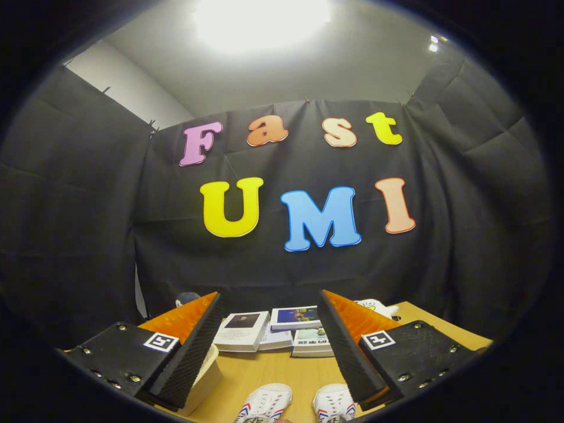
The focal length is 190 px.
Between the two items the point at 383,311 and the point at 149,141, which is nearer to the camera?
the point at 383,311

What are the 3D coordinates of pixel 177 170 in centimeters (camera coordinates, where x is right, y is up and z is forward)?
(-63.3, 29.8, 102.9)

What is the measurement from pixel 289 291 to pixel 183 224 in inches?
26.50

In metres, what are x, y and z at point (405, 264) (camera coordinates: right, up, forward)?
(0.614, -0.288, 0.781)

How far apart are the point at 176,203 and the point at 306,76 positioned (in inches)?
86.92

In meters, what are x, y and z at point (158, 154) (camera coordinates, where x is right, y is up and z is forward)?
(-0.817, 0.448, 1.049)

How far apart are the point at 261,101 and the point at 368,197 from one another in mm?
2234

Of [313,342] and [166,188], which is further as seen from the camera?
[166,188]

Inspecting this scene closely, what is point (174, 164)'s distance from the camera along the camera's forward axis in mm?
1042

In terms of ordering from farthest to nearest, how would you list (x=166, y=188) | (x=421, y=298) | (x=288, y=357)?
(x=166, y=188) → (x=421, y=298) → (x=288, y=357)

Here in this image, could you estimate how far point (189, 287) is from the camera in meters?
0.851

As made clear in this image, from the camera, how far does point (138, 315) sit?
733 mm

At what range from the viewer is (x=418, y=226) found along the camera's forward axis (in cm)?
81.5

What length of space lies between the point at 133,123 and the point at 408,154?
1.765m

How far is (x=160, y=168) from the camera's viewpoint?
3.339 ft

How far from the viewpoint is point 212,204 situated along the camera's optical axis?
951 millimetres

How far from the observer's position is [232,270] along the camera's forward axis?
2.844 ft

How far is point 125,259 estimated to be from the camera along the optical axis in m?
0.781

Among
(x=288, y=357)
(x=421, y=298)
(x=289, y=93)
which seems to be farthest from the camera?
(x=289, y=93)

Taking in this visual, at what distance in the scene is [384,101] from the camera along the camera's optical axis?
1056 millimetres

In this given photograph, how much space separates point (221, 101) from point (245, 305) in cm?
274.2

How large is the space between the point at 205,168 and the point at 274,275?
2.498ft

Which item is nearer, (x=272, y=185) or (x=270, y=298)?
(x=270, y=298)
